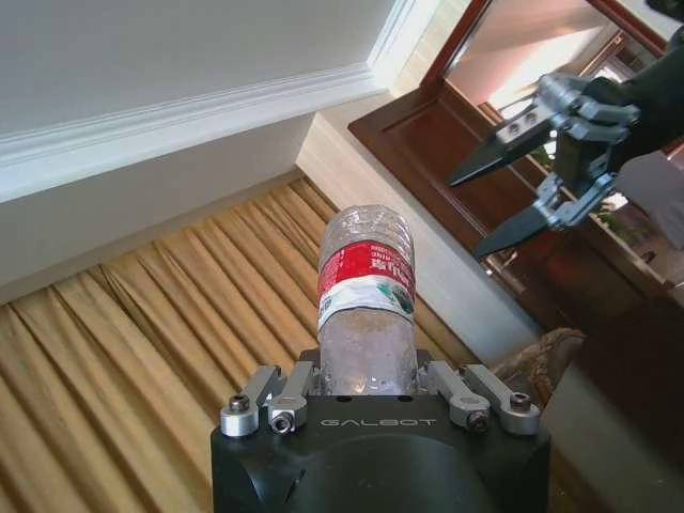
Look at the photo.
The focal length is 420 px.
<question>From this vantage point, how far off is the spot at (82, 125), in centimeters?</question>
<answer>116.3 centimeters</answer>
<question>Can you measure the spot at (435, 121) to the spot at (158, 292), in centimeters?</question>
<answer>133.1 centimeters</answer>
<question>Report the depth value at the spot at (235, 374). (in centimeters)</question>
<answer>164.9 centimeters</answer>
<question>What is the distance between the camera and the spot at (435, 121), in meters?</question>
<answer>1.704 meters</answer>
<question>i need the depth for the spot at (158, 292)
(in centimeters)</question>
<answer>172.9 centimeters</answer>
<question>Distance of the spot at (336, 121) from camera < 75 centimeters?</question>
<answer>no</answer>
